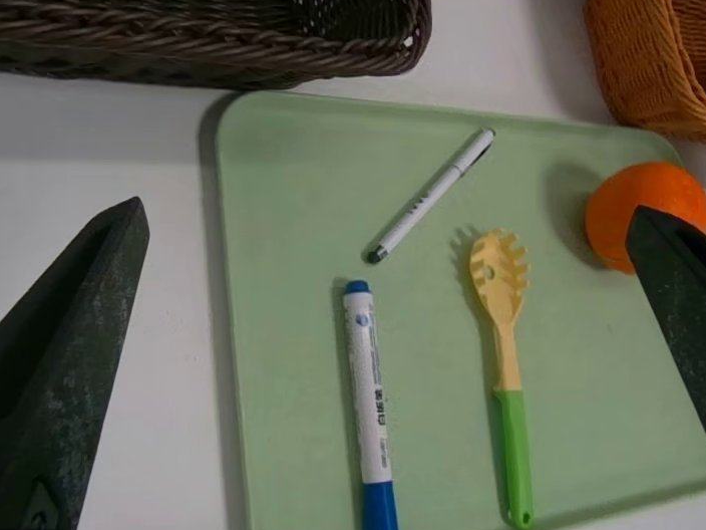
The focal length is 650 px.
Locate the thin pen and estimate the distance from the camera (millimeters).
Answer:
[431,196], 407 millimeters

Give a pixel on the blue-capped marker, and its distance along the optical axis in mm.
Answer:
(369, 420), 343 mm

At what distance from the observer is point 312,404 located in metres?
0.346

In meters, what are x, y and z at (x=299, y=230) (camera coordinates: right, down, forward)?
(-0.031, -0.020, 0.370)

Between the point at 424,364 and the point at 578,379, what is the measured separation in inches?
4.64

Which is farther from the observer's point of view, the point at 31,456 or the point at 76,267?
the point at 76,267

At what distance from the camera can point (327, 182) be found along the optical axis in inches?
15.19

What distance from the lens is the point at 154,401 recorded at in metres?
0.314

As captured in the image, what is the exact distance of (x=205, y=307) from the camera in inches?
13.27

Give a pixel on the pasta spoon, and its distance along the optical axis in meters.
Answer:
(504,348), 0.396 meters

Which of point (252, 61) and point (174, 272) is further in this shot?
point (174, 272)

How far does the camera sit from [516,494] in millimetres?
375

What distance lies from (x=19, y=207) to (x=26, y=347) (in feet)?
0.854

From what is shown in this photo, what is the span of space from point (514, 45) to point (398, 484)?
0.335 meters

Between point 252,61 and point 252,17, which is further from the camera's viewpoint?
point 252,17

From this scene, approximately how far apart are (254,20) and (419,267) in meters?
0.181

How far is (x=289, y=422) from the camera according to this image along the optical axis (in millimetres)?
338

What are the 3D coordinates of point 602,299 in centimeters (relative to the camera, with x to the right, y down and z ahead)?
(17.5, 2.4, 46.0)

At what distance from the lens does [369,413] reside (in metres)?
0.344

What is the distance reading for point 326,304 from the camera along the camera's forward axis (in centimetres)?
36.5
